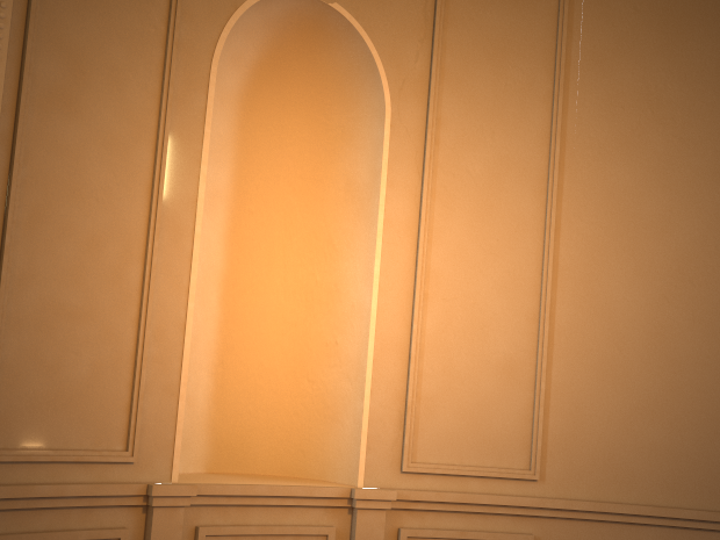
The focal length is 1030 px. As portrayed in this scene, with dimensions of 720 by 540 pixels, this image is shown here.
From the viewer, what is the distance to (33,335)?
3.84m

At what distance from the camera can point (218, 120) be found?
4964mm

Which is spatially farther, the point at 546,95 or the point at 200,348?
the point at 546,95

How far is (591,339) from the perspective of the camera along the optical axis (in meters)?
5.16

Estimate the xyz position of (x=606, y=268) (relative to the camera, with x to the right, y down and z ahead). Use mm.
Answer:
(1241, -5, 5206)

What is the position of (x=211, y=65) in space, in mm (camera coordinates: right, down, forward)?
(-645, -888, 4497)

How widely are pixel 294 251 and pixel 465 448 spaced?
1.28 metres

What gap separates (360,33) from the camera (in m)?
4.96

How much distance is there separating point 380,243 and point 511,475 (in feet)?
4.26

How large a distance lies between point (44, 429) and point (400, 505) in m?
1.76

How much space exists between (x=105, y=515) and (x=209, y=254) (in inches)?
54.4

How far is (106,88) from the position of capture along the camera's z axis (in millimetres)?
4128

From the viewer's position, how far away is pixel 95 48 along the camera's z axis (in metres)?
4.09

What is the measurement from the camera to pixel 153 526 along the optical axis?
13.6ft

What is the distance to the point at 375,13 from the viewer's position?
501 cm

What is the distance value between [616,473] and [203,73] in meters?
2.76

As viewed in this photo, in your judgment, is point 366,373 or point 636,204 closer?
point 366,373

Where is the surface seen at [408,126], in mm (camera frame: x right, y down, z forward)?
(233, -699, 5032)

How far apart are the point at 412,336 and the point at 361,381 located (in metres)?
0.33

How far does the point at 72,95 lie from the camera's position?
13.1 ft
